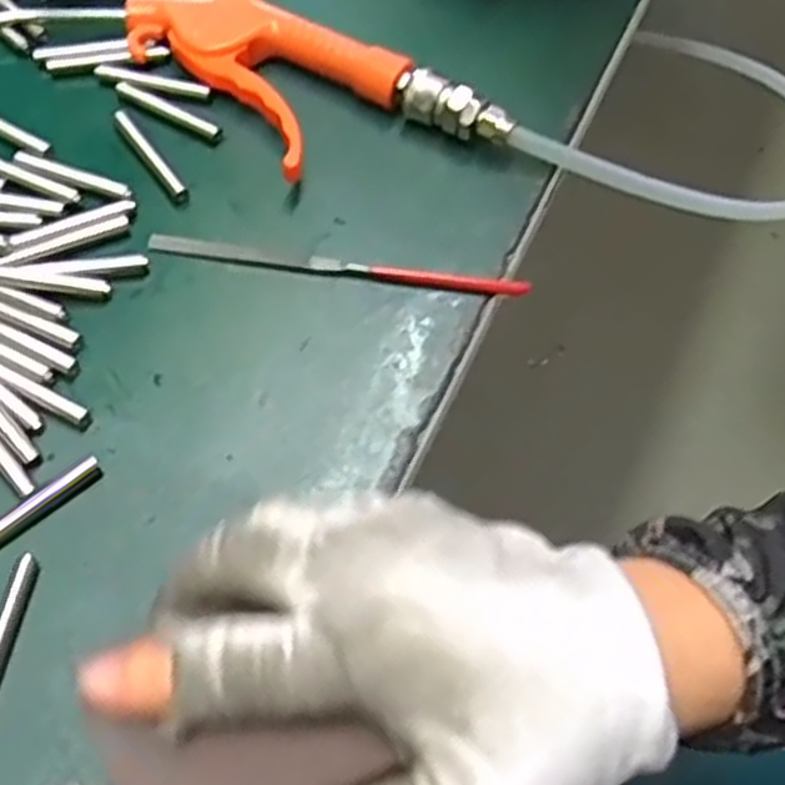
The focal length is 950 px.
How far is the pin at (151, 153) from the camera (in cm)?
42.6
